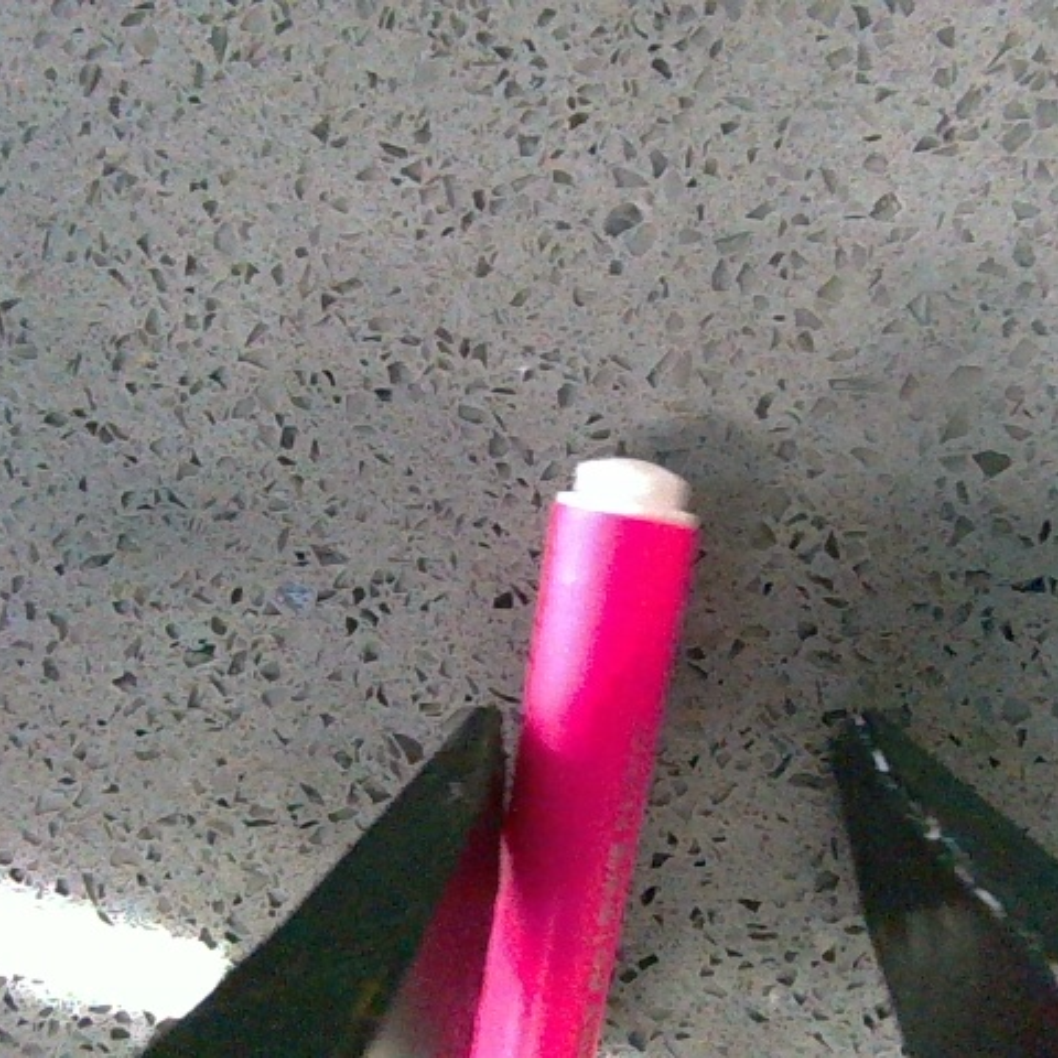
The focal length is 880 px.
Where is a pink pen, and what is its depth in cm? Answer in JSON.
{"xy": [620, 545], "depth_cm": 8.5}
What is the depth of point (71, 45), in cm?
12.0
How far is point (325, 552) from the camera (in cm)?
11.4
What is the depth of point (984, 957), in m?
0.068
